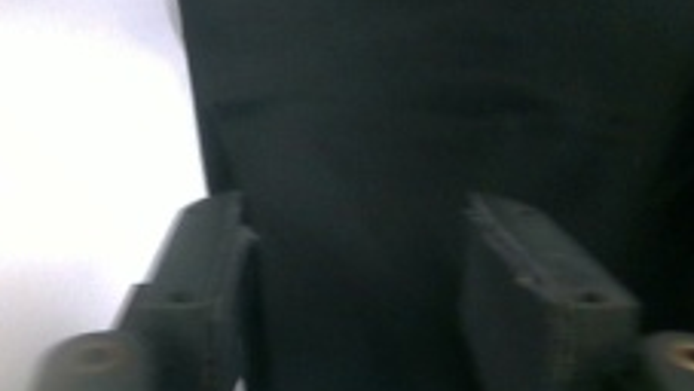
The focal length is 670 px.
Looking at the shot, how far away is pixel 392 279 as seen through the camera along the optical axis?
0.357ft

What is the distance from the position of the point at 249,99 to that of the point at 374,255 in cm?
4.0

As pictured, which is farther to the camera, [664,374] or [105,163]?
[105,163]

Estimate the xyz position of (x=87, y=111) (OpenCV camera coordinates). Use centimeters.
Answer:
(-5.6, -1.8, 14.0)

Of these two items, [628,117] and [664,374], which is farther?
[628,117]

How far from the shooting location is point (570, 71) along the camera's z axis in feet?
0.450

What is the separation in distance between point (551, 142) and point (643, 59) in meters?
0.030

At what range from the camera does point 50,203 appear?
130 millimetres

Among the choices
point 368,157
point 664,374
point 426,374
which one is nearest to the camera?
point 664,374

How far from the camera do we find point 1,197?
130 mm

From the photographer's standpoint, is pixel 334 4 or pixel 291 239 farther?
pixel 334 4

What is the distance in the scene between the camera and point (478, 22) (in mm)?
143

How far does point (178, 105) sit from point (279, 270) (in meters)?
0.051

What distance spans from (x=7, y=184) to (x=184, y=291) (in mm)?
80

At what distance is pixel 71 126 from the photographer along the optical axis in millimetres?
139

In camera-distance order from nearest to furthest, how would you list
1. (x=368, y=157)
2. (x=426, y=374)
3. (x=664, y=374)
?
(x=664, y=374)
(x=426, y=374)
(x=368, y=157)

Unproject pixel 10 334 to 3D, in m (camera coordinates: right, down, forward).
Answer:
(-0.062, 0.025, 0.116)

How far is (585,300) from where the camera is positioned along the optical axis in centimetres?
7.3

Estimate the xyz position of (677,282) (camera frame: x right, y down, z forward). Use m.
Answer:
(0.056, 0.015, 0.118)

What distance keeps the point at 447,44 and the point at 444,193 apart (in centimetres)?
3.6

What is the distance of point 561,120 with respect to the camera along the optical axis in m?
0.131

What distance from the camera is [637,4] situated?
14.7 centimetres
